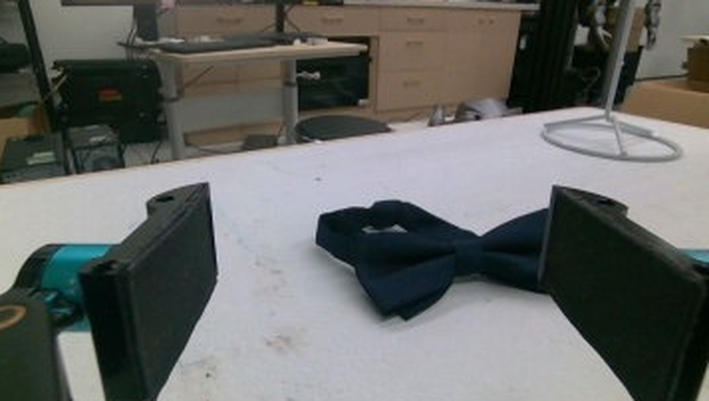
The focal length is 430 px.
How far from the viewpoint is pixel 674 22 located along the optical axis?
424.6cm

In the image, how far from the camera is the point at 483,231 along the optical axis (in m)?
0.294

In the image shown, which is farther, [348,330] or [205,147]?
[205,147]

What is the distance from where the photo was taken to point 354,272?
0.243m

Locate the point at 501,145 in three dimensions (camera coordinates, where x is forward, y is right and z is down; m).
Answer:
(0.478, 0.161, -0.060)

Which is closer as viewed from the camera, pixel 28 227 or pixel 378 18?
pixel 28 227

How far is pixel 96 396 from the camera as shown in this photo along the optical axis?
0.525ft

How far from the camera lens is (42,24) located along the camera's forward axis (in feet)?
7.924

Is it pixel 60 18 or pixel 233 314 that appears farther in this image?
pixel 60 18

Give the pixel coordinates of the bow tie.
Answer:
(431,257)

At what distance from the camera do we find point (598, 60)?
3.530 metres

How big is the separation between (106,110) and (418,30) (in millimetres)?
2077

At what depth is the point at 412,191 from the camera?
35.5 centimetres

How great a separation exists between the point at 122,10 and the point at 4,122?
3.469ft

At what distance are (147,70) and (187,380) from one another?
102.45 inches

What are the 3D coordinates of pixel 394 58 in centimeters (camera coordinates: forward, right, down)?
(299.5, 27.4, -99.1)

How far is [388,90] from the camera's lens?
10.068 feet

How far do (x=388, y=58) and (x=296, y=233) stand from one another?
9.457ft
